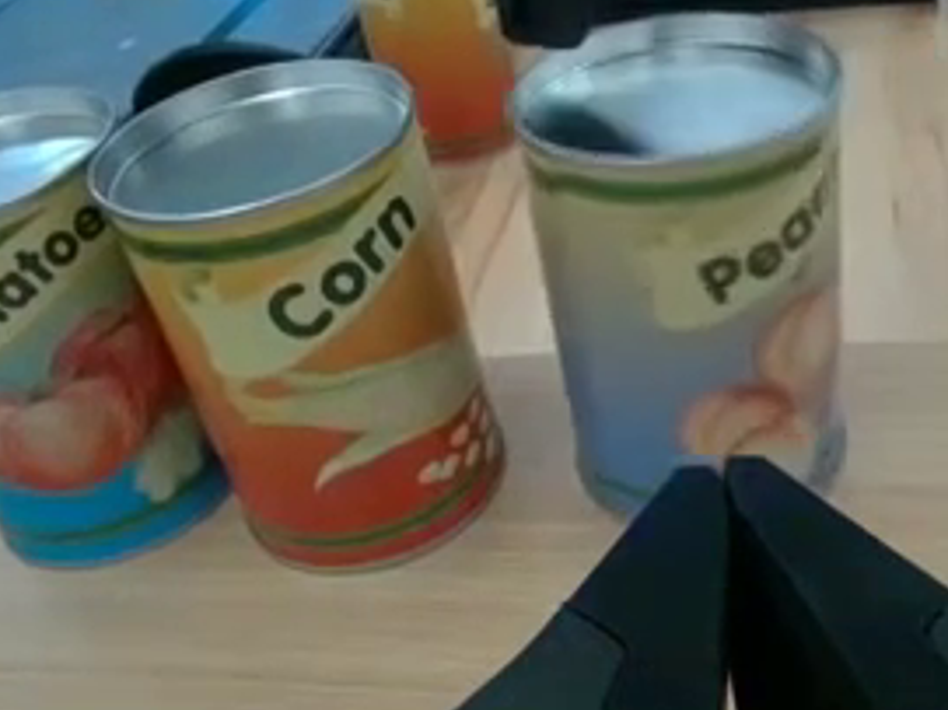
Seen from the camera, does reaching the tomato can at (5, 355) from its right put the hand between the corn can at (302, 320) and the tomato can at (5, 355)?
Yes.
For a viewer looking at a mirror reflection of this photo, which item sits on the left-hand side, the corn can at (302, 320) or the tomato can at (5, 355)?
The corn can.
